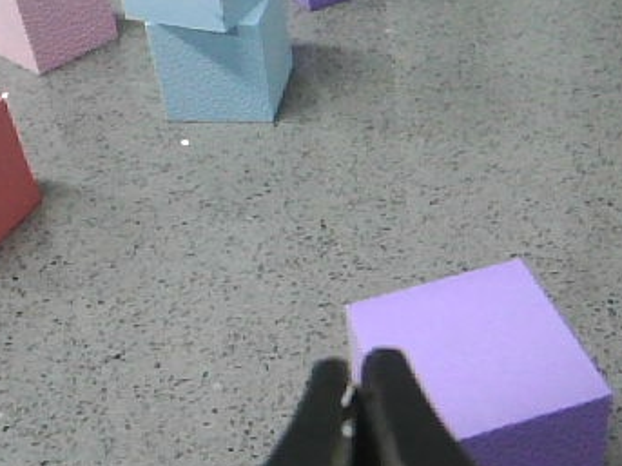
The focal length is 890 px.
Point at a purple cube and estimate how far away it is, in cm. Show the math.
Pixel: (508, 379)
Opposite edges: (404, 290), (602, 457)
Size in the image = sqrt((602 - 404)^2 + (457 - 290)^2) = 259 px
Actual size: about 7.5 cm
Distance from the camera = focal length * actual size / size in the image = 890 * 7.5 / 259 = 25.8 cm
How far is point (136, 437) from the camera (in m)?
0.32
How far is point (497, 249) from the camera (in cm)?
38.8
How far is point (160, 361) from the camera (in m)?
0.35
